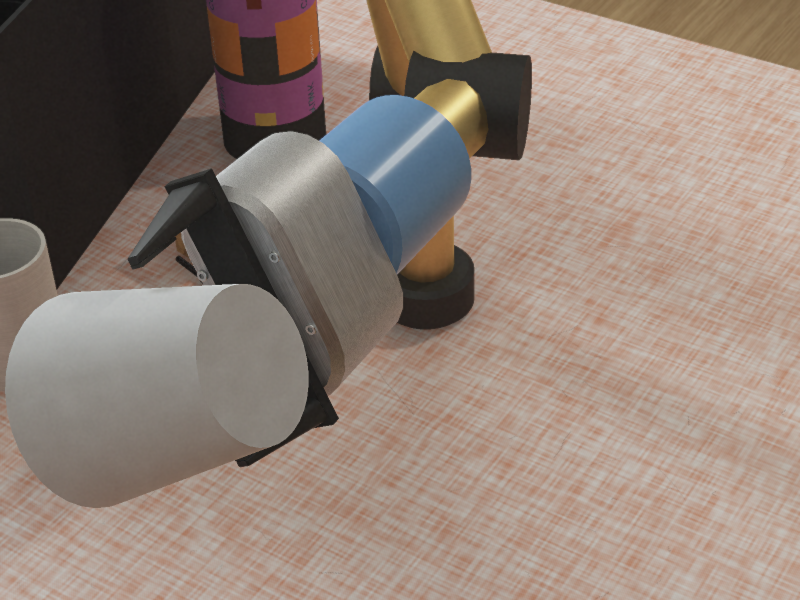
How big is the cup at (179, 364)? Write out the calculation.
Actual size ≈ 11.3 cm
Edges: (11, 428), (293, 322)
Apparent size = √((293 − 11)² + (428 − 322)²) = 301 px
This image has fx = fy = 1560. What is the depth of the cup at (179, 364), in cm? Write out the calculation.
Distance = focal length × actual size / apparent size = 1560 × 11.3 / 301 = 58.6 cm
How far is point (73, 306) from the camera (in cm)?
59.5
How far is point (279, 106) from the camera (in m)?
1.263
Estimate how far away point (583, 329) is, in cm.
112.4
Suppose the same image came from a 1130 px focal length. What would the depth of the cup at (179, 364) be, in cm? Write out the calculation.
Distance = focal length × actual size / apparent size = 1130 × 11.3 / 301 = 42.4 cm
